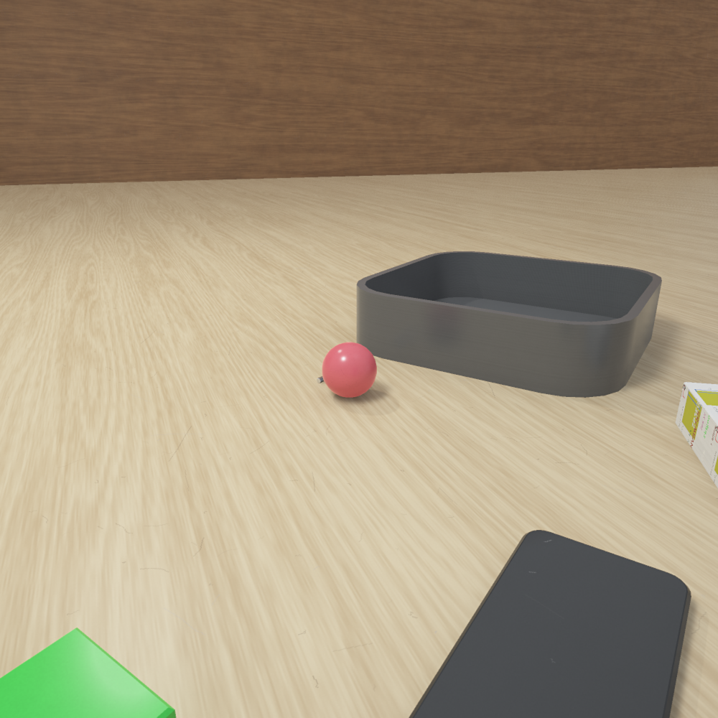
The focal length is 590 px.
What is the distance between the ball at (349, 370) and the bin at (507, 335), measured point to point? 12 cm
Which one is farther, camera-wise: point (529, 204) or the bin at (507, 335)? point (529, 204)
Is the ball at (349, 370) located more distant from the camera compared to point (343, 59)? no
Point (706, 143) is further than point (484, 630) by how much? 353 cm
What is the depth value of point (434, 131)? 299 cm
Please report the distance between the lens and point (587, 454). 35 cm
